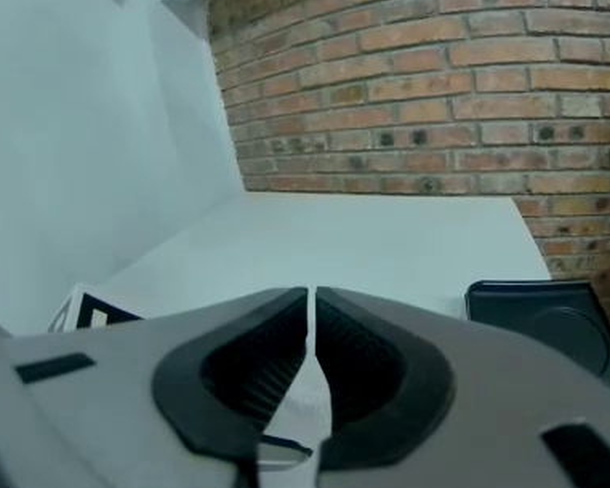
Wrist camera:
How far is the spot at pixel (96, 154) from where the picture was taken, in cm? 43.6 centimeters
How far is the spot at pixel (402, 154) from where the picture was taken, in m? 0.517 meters
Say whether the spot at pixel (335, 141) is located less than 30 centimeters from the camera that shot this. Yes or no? no
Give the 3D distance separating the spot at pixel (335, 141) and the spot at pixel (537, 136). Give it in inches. 18.9 inches
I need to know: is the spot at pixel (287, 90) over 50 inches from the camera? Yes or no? no
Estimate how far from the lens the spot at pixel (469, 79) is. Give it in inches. 13.9 inches
